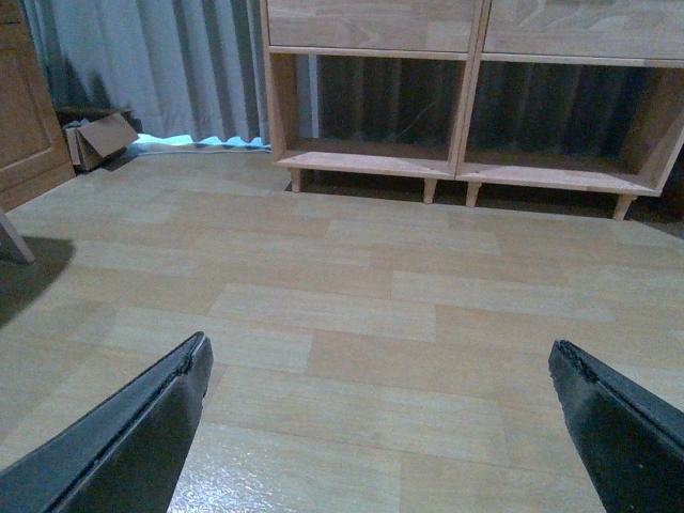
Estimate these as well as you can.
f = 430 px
Q: Is distance camera to the spot at (152, 473) smaller than 1 in?
Options: No | Yes
A: No
Q: Range to the spot at (496, 299)?
Options: 38.6 in | 56.2 in
A: 38.6 in
Q: Say whether the spot at (592, 412) sits closer to the lens than the spot at (619, 40) does.
Options: Yes | No
A: Yes
